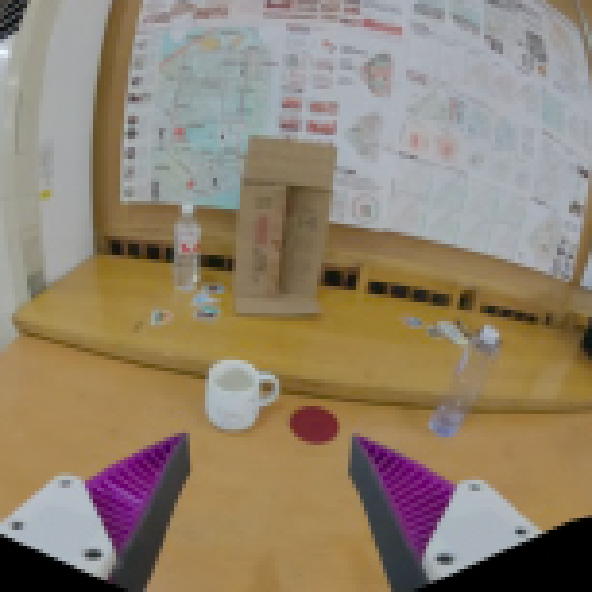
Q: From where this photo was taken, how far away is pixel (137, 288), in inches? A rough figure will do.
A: 33 inches
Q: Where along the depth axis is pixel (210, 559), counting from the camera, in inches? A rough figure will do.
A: 13 inches
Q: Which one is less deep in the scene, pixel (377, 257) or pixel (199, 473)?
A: pixel (199, 473)
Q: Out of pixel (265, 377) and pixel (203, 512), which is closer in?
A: pixel (203, 512)
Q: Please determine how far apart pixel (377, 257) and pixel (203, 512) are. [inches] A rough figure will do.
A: 34 inches
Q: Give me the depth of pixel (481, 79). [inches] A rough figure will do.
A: 30 inches
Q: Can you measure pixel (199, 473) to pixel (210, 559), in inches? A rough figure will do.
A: 6 inches
